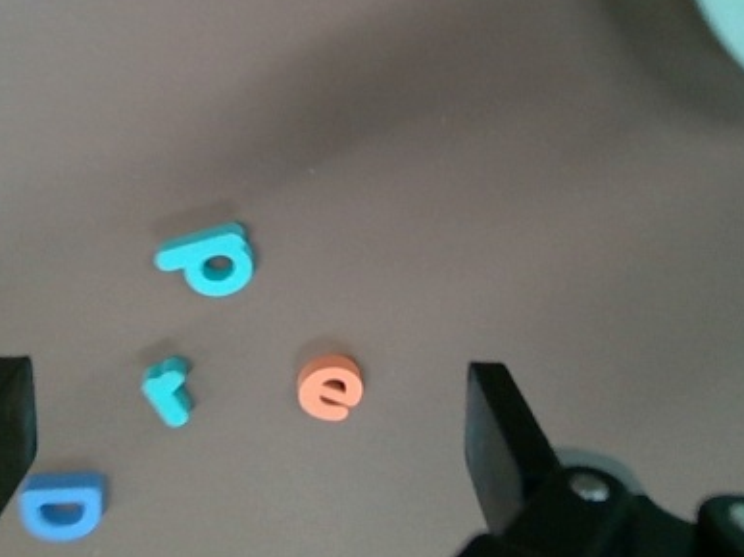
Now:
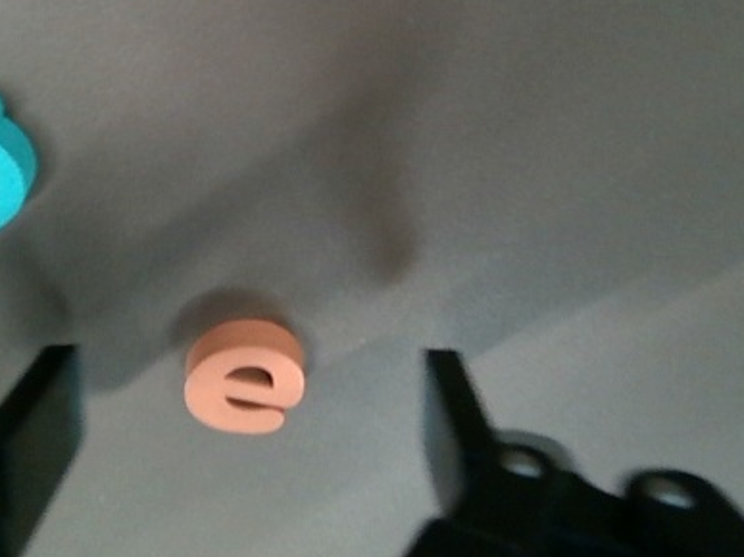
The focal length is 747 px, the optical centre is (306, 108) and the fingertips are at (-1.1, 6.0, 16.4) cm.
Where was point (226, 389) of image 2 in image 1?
[321, 391]
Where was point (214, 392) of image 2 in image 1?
[314, 393]
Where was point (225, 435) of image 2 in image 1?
[316, 419]
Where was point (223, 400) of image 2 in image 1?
[318, 398]
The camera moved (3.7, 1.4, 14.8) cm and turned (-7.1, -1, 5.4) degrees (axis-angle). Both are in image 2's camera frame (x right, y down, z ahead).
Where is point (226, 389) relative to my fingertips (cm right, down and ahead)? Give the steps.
In image 1: (321, 391)
Lens distortion: small
Without the rotation = (321, 391) rotated by (7.1, 1, -5.4) degrees = (355, 287)
Parallax in x = 355 - 226 = 129 px
Pixels from centre = 355 - 306 = 49 px
Depth = (focal length · move right - pixels from centre · move ahead) / parallax = (747 · 3.7 - 49 · 14.8) / 129 = (2763.9 - 725.2) / 129 = 2038.7 / 129 = 15.8 cm
Right of the camera = (x - centre x) · depth / focal length = (226 - 306) · 15.8 / 747 = -1.7 cm
Down from the camera = (y - centre y) · depth / focal length = (389 - 108) · 15.8 / 747 = 5.9 cm
Offset = (right, down, depth) - fingertips = (-1.7, 5.9, 15.8) - (-1.1, 6.0, 16.4) = (-0.6, -0.1, -0.6) cm
Between the fingers? yes
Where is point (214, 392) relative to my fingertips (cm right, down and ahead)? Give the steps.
In image 1: (314, 393)
Lens distortion: small
Without the rotation = (314, 393) rotated by (7.1, 1, -5.4) degrees = (348, 289)
Parallax in x = 348 - 214 = 134 px
Pixels from centre = 348 - 306 = 42 px
Depth = (focal length · move right - pixels from centre · move ahead) / parallax = (747 · 3.7 - 42 · 14.8) / 134 = (2763.9 - 621.6) / 134 = 2142.3 / 134 = 16.0 cm
Right of the camera = (x - centre x) · depth / focal length = (214 - 306) · 16.0 / 747 = -2.0 cm
Down from the camera = (y - centre y) · depth / focal length = (392 - 108) · 16.0 / 747 = 6.1 cm
Offset = (right, down, depth) - fingertips = (-2.0, 6.1, 16.0) - (-1.1, 6.0, 16.4) = (-0.9, 0.1, -0.4) cm
Between the fingers? yes
